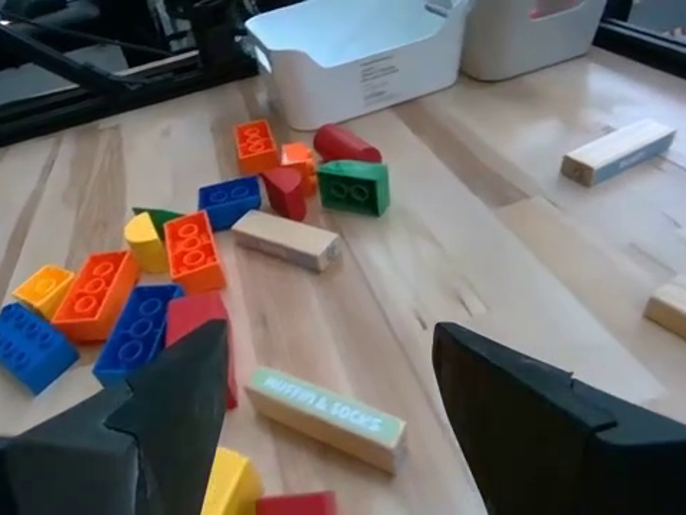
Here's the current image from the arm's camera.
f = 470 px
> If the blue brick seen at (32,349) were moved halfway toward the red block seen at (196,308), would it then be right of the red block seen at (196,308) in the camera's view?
no
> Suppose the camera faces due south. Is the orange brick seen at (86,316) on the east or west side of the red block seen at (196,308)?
east
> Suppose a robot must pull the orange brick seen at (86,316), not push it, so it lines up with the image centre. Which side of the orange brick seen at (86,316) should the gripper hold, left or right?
right
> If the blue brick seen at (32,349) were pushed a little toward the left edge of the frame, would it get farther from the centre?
yes
